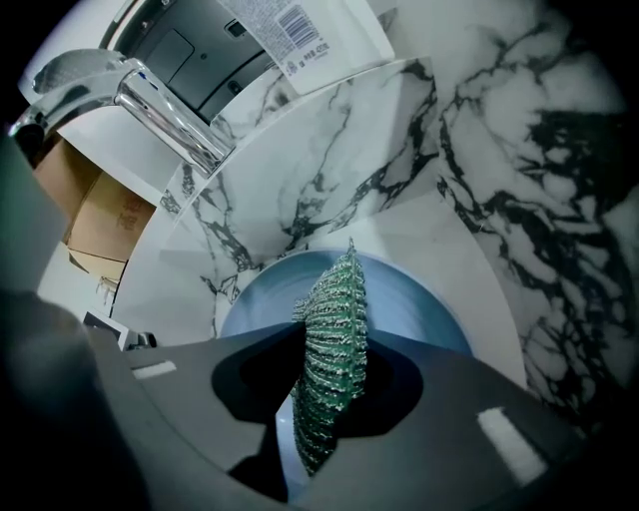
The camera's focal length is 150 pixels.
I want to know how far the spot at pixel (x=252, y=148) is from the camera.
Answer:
4 inches
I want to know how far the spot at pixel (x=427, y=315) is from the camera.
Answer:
3 inches
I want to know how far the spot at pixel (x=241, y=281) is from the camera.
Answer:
9 inches
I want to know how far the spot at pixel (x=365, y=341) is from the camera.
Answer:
3 inches
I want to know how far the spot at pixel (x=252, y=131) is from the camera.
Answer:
5 inches
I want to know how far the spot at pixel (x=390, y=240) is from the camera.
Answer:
6 inches
